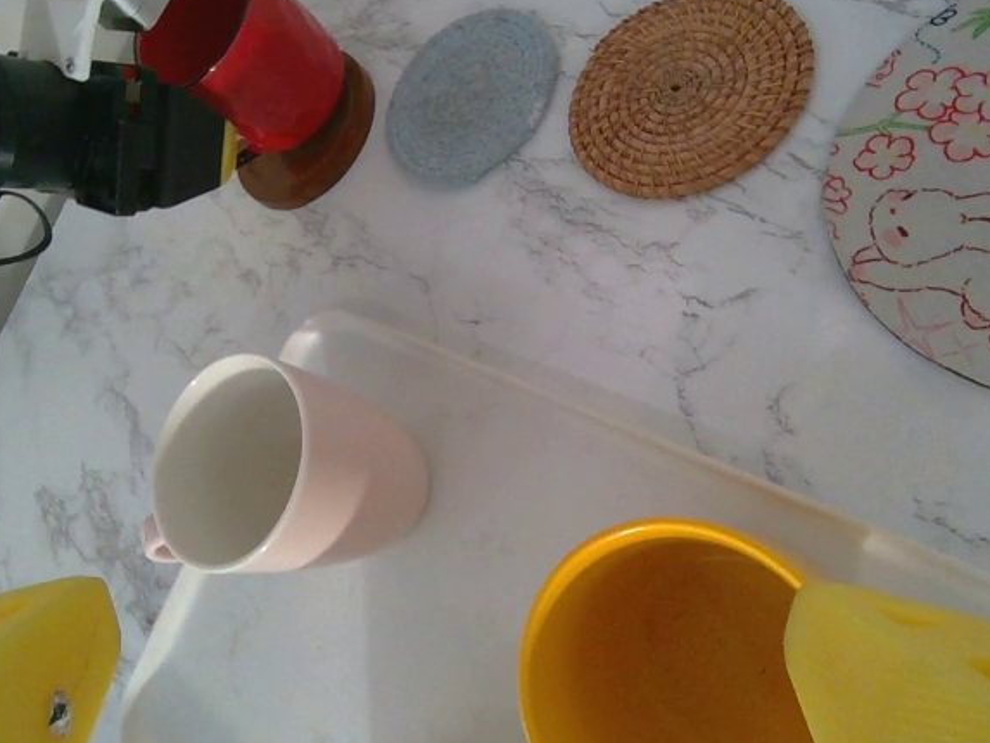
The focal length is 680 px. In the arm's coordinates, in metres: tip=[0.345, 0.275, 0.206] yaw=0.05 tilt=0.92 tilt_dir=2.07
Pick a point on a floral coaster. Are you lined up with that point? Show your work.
Floral coaster: at (914, 166)
Spot straight below the gripper: (707, 617)
Offset right in the picture: about 0.095 m
Offset up in the picture: about 0.156 m
Picture right, in the arm's axes = (cos(yaw), sin(yaw)) = (cos(0.05), sin(0.05)) = (0.999, 0.050)
Picture up, in the arm's axes = (-sin(yaw), cos(yaw)) = (-0.050, 0.999)
Move = offset right * picture right + offset up * picture up = 0.095 * (0.999, 0.050) + 0.156 * (-0.050, 0.999) = (0.087, 0.161) m
Target = tip + move = (0.345, 0.275) + (0.087, 0.161) = (0.432, 0.436) m
Distance to move = sqrt(0.087^2 + 0.161^2) = 0.183 m
Lined up (within 0.02 m)? 0.183 >= 0.02, so no
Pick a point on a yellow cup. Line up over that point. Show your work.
Yellow cup: at (652, 657)
Spot straight below the gripper: (707, 617)
Offset right in the picture: about -0.021 m
Offset up in the picture: about -0.013 m
Picture right, in the arm's axes = (cos(yaw), sin(yaw)) = (cos(0.05), sin(0.05)) = (0.999, 0.050)
Picture up, in the arm's axes = (-sin(yaw), cos(yaw)) = (-0.050, 0.999)
Move = offset right * picture right + offset up * picture up = -0.021 * (0.999, 0.050) + (-0.013) * (-0.050, 0.999) = (-0.020, -0.014) m
Target = tip + move = (0.345, 0.275) + (-0.020, -0.014) = (0.325, 0.261) m
Distance to move = sqrt((-0.020)^2 + (-0.014)^2) = 0.024 m
Already lined up (within 0.02 m)? 0.024 >= 0.02, so no
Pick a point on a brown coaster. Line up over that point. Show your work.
Brown coaster: at (695, 87)
Spot straight below the gripper: (707, 617)
Offset right in the picture: about 0.025 m
Offset up in the picture: about 0.223 m
Picture right, in the arm's axes = (cos(yaw), sin(yaw)) = (cos(0.05), sin(0.05)) = (0.999, 0.050)
Picture up, in the arm's axes = (-sin(yaw), cos(yaw)) = (-0.050, 0.999)
Move = offset right * picture right + offset up * picture up = 0.025 * (0.999, 0.050) + 0.223 * (-0.050, 0.999) = (0.014, 0.224) m
Target = tip + move = (0.345, 0.275) + (0.014, 0.224) = (0.359, 0.499) m
Distance to move = sqrt(0.014^2 + 0.224^2) = 0.224 m
Already lined up (within 0.02 m)? 0.224 >= 0.02, so no
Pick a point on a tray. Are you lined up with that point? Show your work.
Tray: at (380, 659)
Spot straight below the gripper: (707, 617)
Offset right in the picture: about -0.147 m
Offset up in the picture: about -0.018 m
Picture right, in the arm's axes = (cos(yaw), sin(yaw)) = (cos(0.05), sin(0.05)) = (0.999, 0.050)
Picture up, in the arm's axes = (-sin(yaw), cos(yaw)) = (-0.050, 0.999)
Move = offset right * picture right + offset up * picture up = -0.147 * (0.999, 0.050) + (-0.018) * (-0.050, 0.999) = (-0.146, -0.025) m
Target = tip + move = (0.345, 0.275) + (-0.146, -0.025) = (0.199, 0.250) m
Distance to move = sqrt((-0.146)^2 + (-0.025)^2) = 0.148 m
Lined up (within 0.02 m)? 0.148 >= 0.02, so no
